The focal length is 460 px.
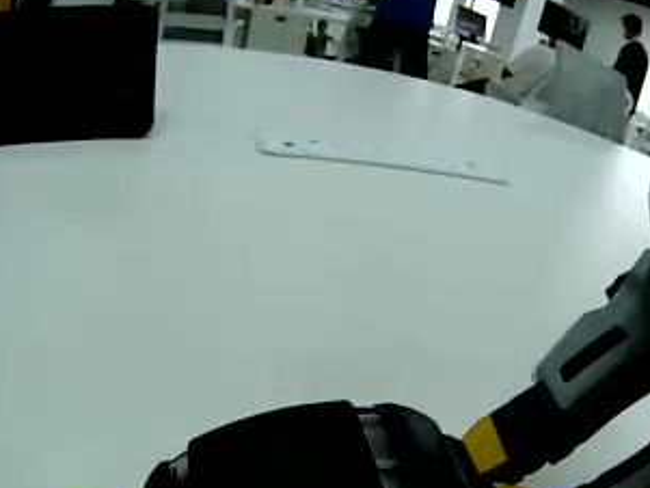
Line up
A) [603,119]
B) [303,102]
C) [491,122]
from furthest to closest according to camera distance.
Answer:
[603,119]
[491,122]
[303,102]

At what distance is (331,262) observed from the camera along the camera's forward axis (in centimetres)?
29.0

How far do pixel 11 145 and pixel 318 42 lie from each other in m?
3.12

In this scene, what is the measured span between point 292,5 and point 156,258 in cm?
337.5

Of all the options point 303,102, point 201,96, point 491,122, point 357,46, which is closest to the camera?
point 201,96

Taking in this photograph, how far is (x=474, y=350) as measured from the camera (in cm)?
24.7

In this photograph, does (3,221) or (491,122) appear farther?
(491,122)

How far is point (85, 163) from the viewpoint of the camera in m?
0.34

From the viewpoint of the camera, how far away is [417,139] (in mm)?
572

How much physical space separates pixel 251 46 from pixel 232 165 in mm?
2827

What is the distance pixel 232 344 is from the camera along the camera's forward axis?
0.21 m

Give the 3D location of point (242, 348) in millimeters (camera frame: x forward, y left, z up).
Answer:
(212, 39, -49)

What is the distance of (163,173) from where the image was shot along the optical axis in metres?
0.35

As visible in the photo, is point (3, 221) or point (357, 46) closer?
point (3, 221)

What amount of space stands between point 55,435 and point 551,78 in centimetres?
161.9

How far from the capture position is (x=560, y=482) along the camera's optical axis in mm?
175

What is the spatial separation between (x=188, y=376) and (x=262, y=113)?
399 mm

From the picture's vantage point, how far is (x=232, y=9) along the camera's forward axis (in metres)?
2.55

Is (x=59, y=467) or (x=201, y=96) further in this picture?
(x=201, y=96)

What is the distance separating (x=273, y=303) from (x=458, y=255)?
159 mm

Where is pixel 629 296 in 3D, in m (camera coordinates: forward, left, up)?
(0.139, -0.110, -0.017)

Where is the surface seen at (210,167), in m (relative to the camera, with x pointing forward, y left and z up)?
(0.373, 0.095, 0.065)

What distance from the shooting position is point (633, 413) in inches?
8.77
